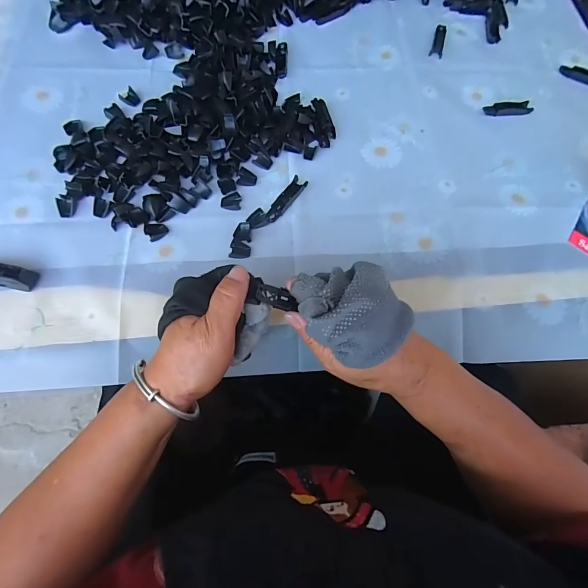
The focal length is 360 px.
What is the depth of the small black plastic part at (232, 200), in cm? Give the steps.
Endpoints: (220, 201), (241, 201)
Real size ≈ 2.5 cm
Size in pixels = 241 − 220 = 21 px
Distance from the camera = focal length × real size / size in pixels = 360 × 2.5 / 21 = 42.9 cm
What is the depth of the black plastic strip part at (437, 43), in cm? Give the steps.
Endpoints: (443, 25), (436, 55)
Real size ≈ 4.6 cm
Size in pixels = √((443 − 436)² + (55 − 25)²) = 31 px
Distance from the camera = focal length × real size / size in pixels = 360 × 4.6 / 31 = 53.4 cm
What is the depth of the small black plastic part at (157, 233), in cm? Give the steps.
Endpoints: (143, 230), (169, 230)
Real size ≈ 2.9 cm
Size in pixels = 169 − 143 = 26 px
Distance from the camera = focal length × real size / size in pixels = 360 × 2.9 / 26 = 40.2 cm
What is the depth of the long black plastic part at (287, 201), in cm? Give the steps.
Endpoints: (304, 181), (271, 222)
Real size ≈ 6.2 cm
Size in pixels = √((304 − 271)² + (222 − 181)²) = 53 px
Distance from the camera = focal length × real size / size in pixels = 360 × 6.2 / 53 = 42.1 cm
